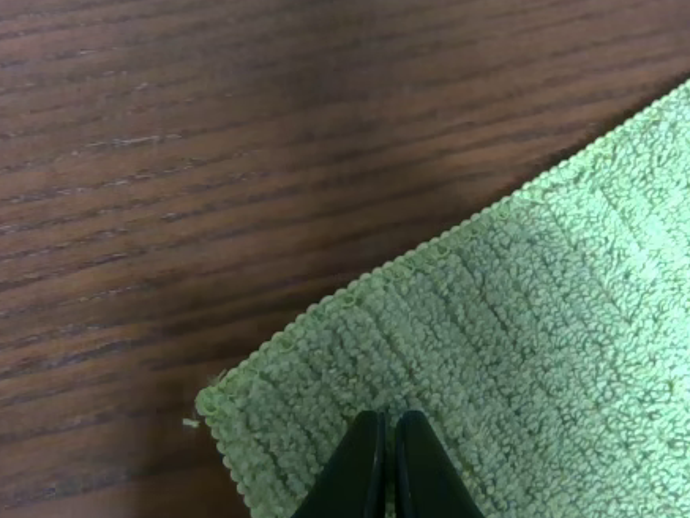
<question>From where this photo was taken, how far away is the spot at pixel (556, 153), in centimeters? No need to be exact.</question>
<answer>11 centimeters.</answer>
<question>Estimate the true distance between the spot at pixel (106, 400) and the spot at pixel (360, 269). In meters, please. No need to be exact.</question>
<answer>Looks like 0.05 meters.</answer>
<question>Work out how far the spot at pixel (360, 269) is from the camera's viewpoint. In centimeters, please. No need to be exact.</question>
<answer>Around 11 centimeters.</answer>
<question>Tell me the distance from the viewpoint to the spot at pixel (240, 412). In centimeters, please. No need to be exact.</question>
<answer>Somewhere near 10 centimeters.</answer>
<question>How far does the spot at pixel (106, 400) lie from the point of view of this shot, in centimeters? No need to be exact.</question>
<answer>It's about 10 centimeters away.</answer>
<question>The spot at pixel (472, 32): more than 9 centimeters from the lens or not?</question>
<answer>Yes</answer>
